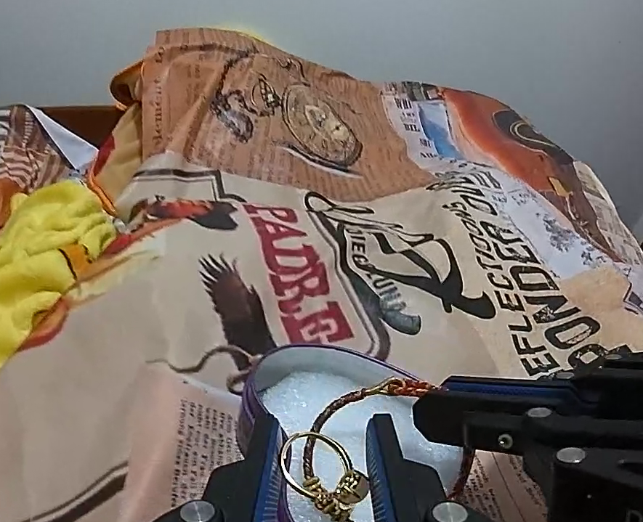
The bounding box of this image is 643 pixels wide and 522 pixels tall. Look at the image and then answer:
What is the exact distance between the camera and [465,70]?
141.3cm

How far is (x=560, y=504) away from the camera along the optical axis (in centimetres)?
7.8

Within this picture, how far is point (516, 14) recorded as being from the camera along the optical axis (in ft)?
4.192

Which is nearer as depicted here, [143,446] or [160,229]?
[143,446]

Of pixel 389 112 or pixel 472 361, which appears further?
pixel 389 112

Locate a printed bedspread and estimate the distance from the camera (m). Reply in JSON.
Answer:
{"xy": [470, 255], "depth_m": 0.325}

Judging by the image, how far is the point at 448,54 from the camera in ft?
4.497

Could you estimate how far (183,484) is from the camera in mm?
150

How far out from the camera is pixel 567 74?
1433mm

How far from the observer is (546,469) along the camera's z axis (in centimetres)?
8.8

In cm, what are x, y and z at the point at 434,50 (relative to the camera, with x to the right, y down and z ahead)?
(37.1, -72.0, 135.9)

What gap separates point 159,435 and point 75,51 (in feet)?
4.719

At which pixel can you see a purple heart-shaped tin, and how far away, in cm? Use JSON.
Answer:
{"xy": [264, 382], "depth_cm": 17.9}

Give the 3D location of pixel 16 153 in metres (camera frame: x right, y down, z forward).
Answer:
(-0.566, -0.220, 0.678)

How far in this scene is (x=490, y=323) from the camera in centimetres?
27.5

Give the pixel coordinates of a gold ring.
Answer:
(306, 463)

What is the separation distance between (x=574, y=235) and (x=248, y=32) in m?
1.204

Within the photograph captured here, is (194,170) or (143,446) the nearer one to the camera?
(143,446)

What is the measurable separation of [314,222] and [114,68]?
1.275 meters

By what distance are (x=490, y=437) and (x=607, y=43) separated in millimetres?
1871
